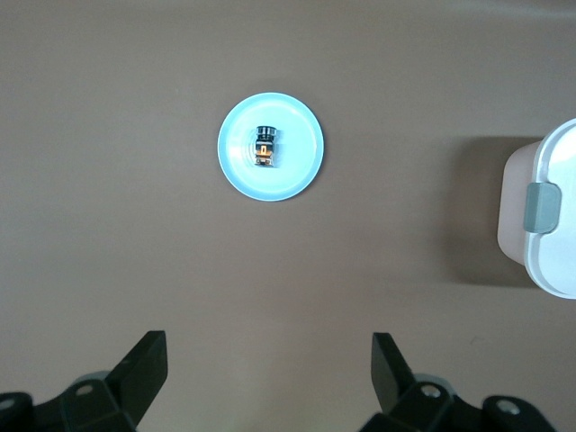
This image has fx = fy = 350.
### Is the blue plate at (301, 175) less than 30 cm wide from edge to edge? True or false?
true

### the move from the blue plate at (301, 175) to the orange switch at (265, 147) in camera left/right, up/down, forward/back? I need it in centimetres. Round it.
left 6, up 5 and back 2

